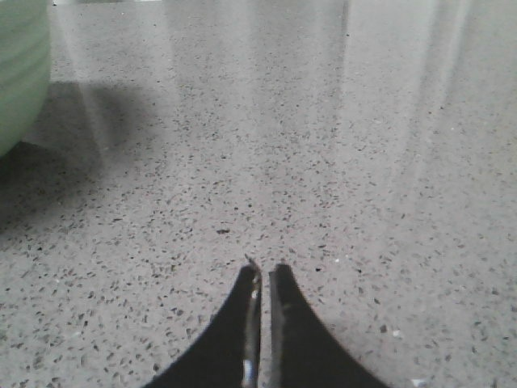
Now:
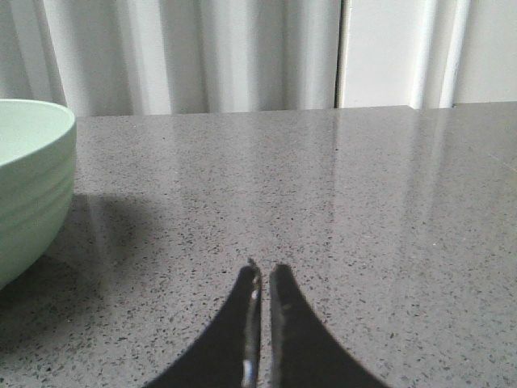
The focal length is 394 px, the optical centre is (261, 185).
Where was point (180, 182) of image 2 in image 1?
[174, 69]
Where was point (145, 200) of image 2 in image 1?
[136, 87]
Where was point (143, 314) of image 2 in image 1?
[138, 196]
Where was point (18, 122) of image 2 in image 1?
out of view
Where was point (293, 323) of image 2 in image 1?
on the gripper
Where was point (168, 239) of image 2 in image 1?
[162, 126]
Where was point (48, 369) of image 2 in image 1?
[39, 249]
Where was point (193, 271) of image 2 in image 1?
[190, 156]
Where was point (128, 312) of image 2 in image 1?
[122, 195]
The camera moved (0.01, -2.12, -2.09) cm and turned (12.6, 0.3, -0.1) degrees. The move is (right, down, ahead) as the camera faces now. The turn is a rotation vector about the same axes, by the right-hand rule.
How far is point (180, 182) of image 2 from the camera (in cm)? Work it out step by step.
Match in image 1: (174, 69)
Lens distortion: small
With the camera's turn undone = (174, 69) rotated by (-12.6, -0.3, 0.1) degrees = (175, 159)
Parallax in y = 159 − 182 = -23 px
Pixels from centre = 159 − 185 = -26 px
Depth = (focal length × move down − pixels from centre × move ahead) ÷ parallax = (394 × (-2.12) − (-26) × (-2.09)) ÷ (-23) = (-835.28 − 54.34) ÷ (-23) = -889.62 ÷ (-23) = 38.7 cm
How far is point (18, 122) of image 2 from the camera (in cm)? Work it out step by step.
Match in image 1: out of view, so can't triangulate
Depth ≈ 30.0 cm
